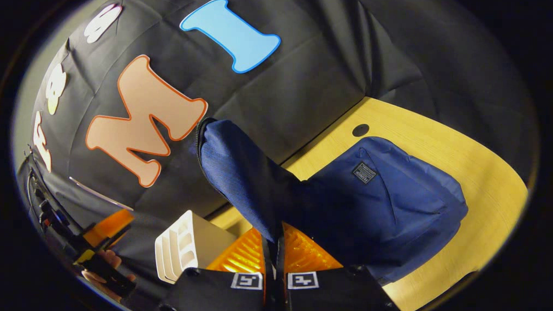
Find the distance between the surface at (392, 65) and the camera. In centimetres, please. 36.6 cm
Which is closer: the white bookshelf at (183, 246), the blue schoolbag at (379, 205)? the blue schoolbag
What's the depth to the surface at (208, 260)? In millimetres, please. 293 mm
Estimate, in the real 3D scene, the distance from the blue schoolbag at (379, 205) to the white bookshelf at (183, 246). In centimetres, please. 43.6 cm
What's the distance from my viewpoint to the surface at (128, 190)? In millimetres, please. 391 mm
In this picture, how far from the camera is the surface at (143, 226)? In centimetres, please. 49.6 cm
